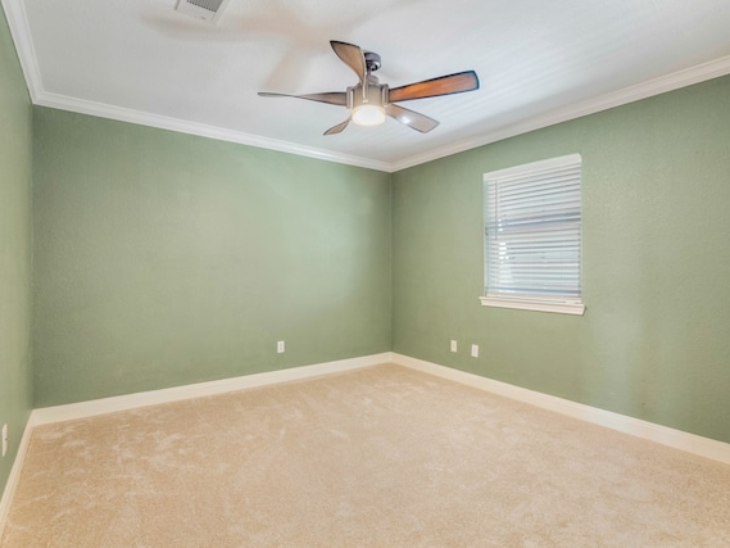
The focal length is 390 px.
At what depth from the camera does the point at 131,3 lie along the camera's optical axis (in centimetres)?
191

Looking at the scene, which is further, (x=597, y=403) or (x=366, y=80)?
(x=597, y=403)

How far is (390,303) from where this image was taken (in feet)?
16.2

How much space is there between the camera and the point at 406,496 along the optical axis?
205cm

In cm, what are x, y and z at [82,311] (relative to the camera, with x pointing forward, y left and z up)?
(307, 226, -30)

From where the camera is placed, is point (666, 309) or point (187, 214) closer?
point (666, 309)

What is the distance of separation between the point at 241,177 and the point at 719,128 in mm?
3726

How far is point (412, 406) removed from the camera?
3.36m

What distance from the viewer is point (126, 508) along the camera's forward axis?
192 centimetres

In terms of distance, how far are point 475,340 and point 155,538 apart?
3061 millimetres

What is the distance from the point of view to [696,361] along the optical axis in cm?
257

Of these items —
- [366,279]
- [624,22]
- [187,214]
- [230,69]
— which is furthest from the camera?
[366,279]

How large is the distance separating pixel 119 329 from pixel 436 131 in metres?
3.32

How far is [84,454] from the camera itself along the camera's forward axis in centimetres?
245

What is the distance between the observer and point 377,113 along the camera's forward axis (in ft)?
7.72

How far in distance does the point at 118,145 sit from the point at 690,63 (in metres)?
4.19

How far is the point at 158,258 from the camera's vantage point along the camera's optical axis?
3.40 m

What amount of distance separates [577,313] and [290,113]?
113 inches

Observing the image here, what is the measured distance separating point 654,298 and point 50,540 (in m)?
3.72

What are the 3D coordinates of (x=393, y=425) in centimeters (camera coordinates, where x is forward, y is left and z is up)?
(296, -22, -116)

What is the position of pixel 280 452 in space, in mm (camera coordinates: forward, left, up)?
(2509, 551, -1159)

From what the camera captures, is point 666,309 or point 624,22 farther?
point 666,309

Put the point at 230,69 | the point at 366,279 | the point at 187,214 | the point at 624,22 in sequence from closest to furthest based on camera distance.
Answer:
the point at 624,22, the point at 230,69, the point at 187,214, the point at 366,279
